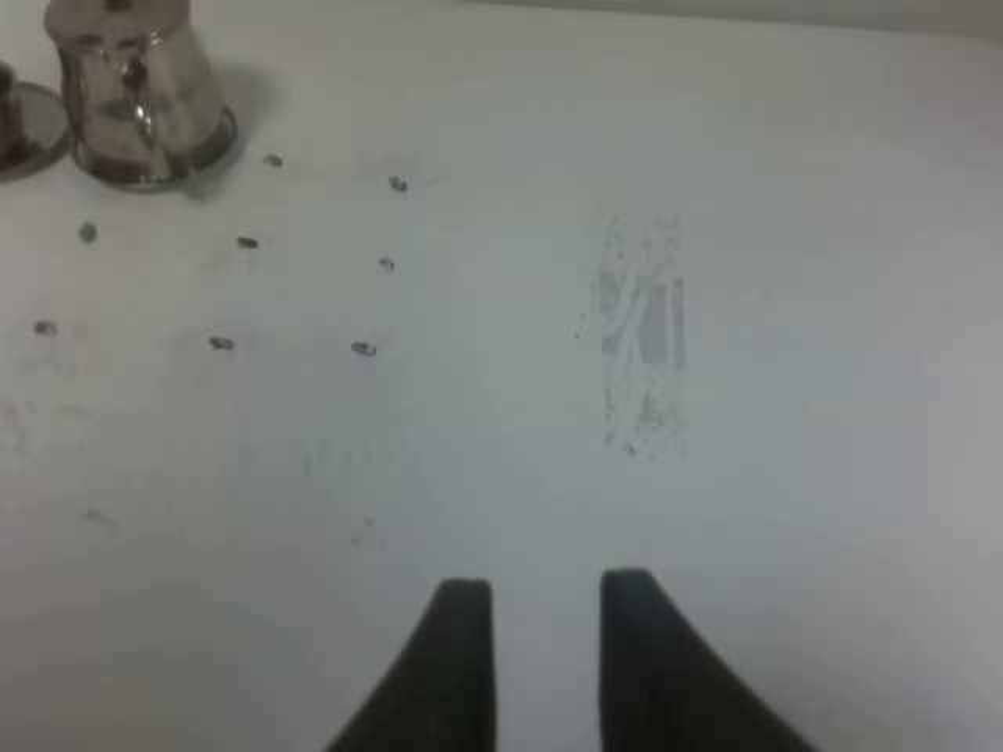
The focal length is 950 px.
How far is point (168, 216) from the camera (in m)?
0.525
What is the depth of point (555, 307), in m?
0.494
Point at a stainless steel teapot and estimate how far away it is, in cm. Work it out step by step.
Location: (151, 121)
Opposite edges: (65, 102), (212, 70)
Apparent size = sqrt((212 - 65)^2 + (102 - 70)^2) = 150 px
Actual size: about 7.9 cm
Distance from the camera = focal length * actual size / apparent size = 950 * 7.9 / 150 = 50.0 cm
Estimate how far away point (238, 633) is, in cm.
37.8
